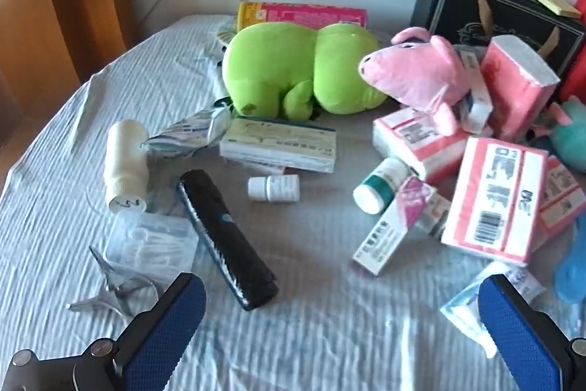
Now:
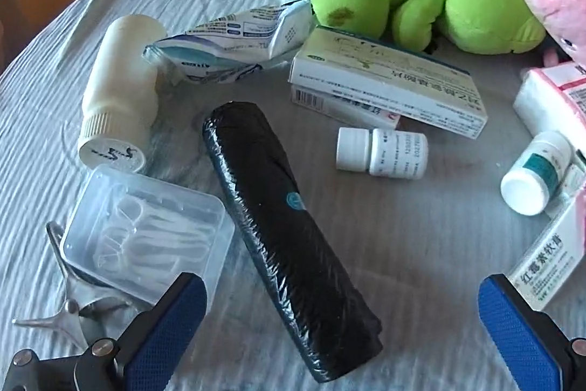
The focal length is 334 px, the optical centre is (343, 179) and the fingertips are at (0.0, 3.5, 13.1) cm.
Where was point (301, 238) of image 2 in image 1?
[232, 237]
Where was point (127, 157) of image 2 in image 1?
[136, 205]
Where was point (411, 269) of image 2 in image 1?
[296, 251]
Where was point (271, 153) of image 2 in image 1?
[213, 195]
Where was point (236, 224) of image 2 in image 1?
[199, 235]
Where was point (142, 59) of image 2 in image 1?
[137, 149]
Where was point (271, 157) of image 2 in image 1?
[214, 197]
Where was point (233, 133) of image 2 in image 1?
[192, 186]
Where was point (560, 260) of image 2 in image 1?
[389, 235]
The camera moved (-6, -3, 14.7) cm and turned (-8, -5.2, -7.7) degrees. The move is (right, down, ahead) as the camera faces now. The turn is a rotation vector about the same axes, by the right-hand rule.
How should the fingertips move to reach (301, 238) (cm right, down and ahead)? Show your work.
Match in image 1: (232, 237)
Lens distortion: small
Corrected for the turn = (232, 237) rotated by (8, 5.2, 7.7) degrees = (262, 176)
Shift in y = 176 − 238 = -62 px
Pixels from centre = 176 − 179 = -3 px
Depth = (focal length × move down − pixels from centre × move ahead) / shift = (334 × (-3) − (-3) × 14.7) / (-62) = (-1002 − (-44.1)) / (-62) = -957.9 / (-62) = 15.4 cm
Right of the camera = (x − centre x) × depth / focal length = (301 − 343) × 15.4 / 334 = -1.9 cm
Down from the camera = (y − centre y) × depth / focal length = (238 − 179) × 15.4 / 334 = 2.7 cm
Offset = (right, down, depth) − fingertips = (-1.9, 2.7, 15.4) − (0.0, 3.5, 13.1) = (-1.9, -0.8, 2.3) cm
Between the fingers? no
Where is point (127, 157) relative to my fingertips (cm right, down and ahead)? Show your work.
Match in image 1: (136, 205)
Lens distortion: too large to triangulate
Estimated depth ≈ 15.9 cm
Right of the camera ≈ -12.2 cm
Down from the camera ≈ -1.2 cm
Offset = (right, down, depth) − fingertips = (-12.2, -1.2, 15.9) − (0.0, 3.5, 13.1) = (-12.2, -4.7, 2.8) cm
Between the fingers? no
